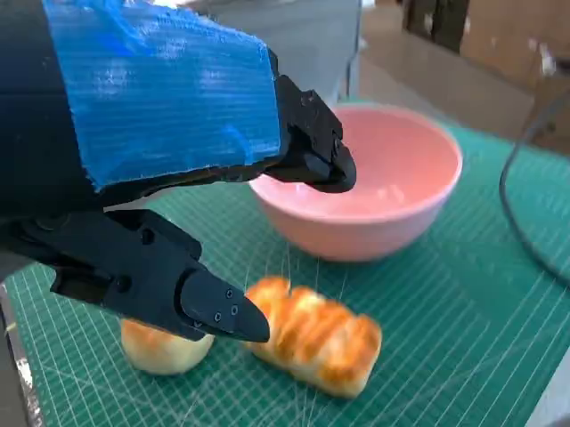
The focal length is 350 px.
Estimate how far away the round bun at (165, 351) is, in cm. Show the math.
Physical size ≈ 6.3 cm
Opposite edges: (121, 343), (202, 358)
Size in pixels = √((202 - 121)² + (358 - 343)²) = 82 px
Distance = focal length × physical size / size in pixels = 350 × 6.3 / 82 = 26.9 cm
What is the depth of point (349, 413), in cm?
24.2
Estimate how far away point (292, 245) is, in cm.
37.0
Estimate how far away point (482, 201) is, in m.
0.386
